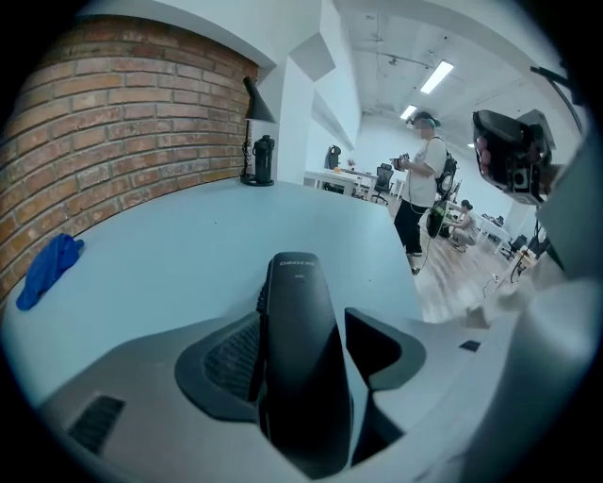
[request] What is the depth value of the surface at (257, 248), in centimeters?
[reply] About 23.8 centimeters.
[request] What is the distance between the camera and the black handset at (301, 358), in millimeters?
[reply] Roughly 74 millimeters.
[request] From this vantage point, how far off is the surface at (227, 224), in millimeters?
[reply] 293 millimeters, roughly.
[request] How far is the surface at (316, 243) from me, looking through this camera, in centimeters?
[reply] Roughly 27.2 centimeters from the viewpoint.
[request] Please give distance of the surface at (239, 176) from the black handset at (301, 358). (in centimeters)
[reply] About 87.4 centimeters, straight-line.
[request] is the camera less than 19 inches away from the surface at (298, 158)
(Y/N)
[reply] N.
